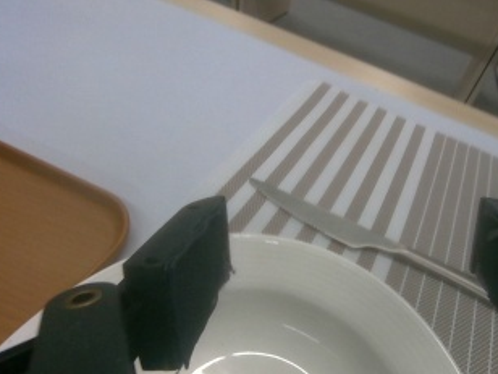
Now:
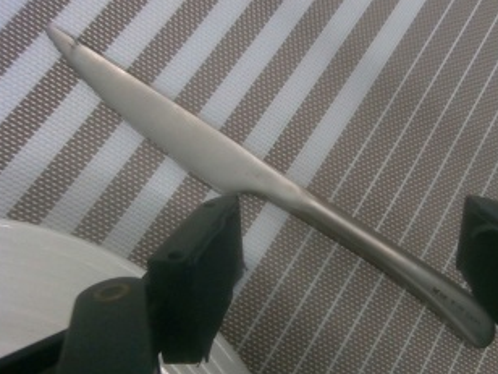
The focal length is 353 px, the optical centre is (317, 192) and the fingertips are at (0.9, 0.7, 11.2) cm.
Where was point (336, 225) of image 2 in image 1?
[422, 262]
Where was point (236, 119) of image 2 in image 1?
[349, 214]
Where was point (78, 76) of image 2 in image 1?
[266, 198]
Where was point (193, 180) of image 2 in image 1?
[335, 243]
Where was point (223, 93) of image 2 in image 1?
[340, 202]
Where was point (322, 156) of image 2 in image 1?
[401, 228]
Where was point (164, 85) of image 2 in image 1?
[309, 200]
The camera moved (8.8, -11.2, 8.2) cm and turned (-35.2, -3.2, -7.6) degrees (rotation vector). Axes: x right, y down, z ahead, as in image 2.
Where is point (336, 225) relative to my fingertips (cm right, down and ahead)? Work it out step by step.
In image 1: (422, 262)
Lens distortion: small
Corrected for the turn = (422, 262) rotated by (35.2, 3.2, 7.6) degrees = (456, 52)
Shift in y = 52 - 225 = -173 px
Pixels from centre = 52 - 192 = -140 px
Depth = (focal length × move down - pixels from centre × move ahead) / shift = (353 × (-11.2) - (-140) × 8.2) / (-173) = (-3953.6 - (-1148)) / (-173) = -2805.6 / (-173) = 16.2 cm
Right of the camera = (x - centre x) × depth / focal length = (336 - 317) × 16.2 / 353 = 0.9 cm
Down from the camera = (y - centre y) × depth / focal length = (225 - 192) × 16.2 / 353 = 1.5 cm
From the fingertips = (right, down, depth) - fingertips = (0.9, 1.5, 16.2) - (0.9, 0.7, 11.2) = (0.0, 0.8, 5.0) cm
Would closing now pinch that exact spot? no
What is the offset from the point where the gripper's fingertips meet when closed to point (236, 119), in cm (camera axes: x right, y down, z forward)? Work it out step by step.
In image 1: (349, 214)
Lens distortion: small
Corrected for the turn = (349, 214) rotated by (35.2, 3.2, 7.6) degrees = (389, -19)
Shift in x = 389 - 236 = 153 px
Pixels from centre = 389 - 317 = 72 px
Depth = (focal length × move right - pixels from centre × move ahead) / shift = (353 × 8.8 - 72 × 8.2) / 153 = (3106.4 - 590.4) / 153 = 2516 / 153 = 16.4 cm
Right of the camera = (x - centre x) × depth / focal length = (236 - 317) × 16.4 / 353 = -3.8 cm
Down from the camera = (y - centre y) × depth / focal length = (119 - 192) × 16.4 / 353 = -3.4 cm
From the fingertips = (right, down, depth) - fingertips = (-3.8, -3.4, 16.4) - (0.9, 0.7, 11.2) = (-4.7, -4.1, 5.2) cm
Would closing now pinch that exact spot? no
